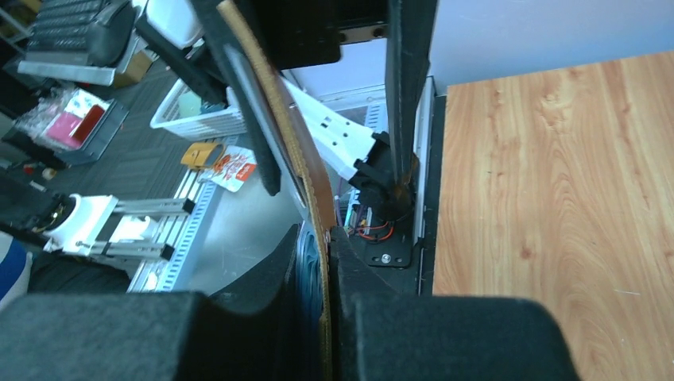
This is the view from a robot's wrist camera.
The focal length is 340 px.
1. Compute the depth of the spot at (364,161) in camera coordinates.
43.7 centimeters.
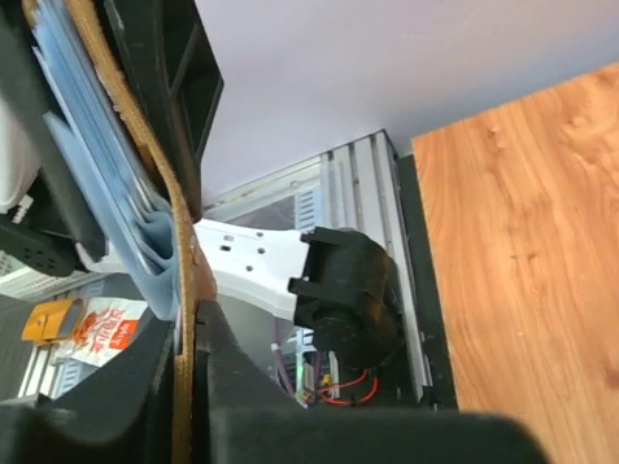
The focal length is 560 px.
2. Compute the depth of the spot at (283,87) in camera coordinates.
69.8 centimeters.
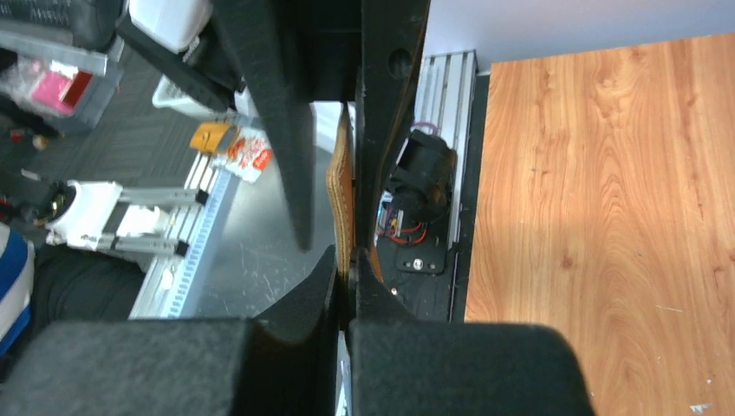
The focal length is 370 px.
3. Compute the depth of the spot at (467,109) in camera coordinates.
61.2 centimeters.
